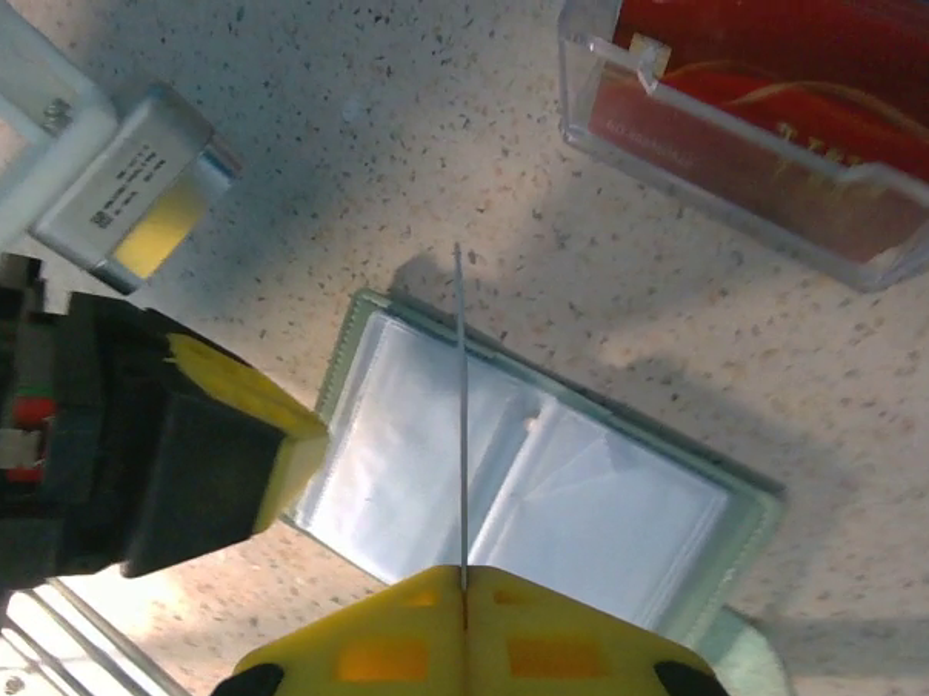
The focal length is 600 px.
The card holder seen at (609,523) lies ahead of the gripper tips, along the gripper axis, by 9 centimeters.
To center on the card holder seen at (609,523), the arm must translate right.
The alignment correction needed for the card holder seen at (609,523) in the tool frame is 5 centimeters to the right and 6 centimeters down.
